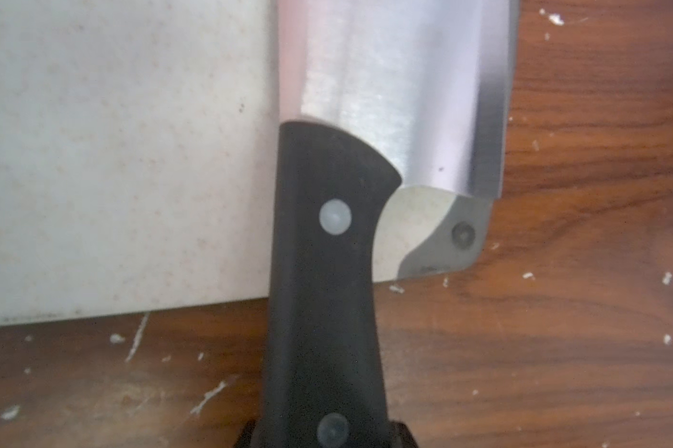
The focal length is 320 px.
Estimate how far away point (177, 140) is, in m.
0.088
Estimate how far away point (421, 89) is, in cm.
9.7
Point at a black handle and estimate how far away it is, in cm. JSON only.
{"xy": [325, 428], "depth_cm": 7.6}
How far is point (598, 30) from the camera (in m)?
0.119
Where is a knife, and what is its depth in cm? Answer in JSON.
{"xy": [396, 9], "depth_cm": 9.5}
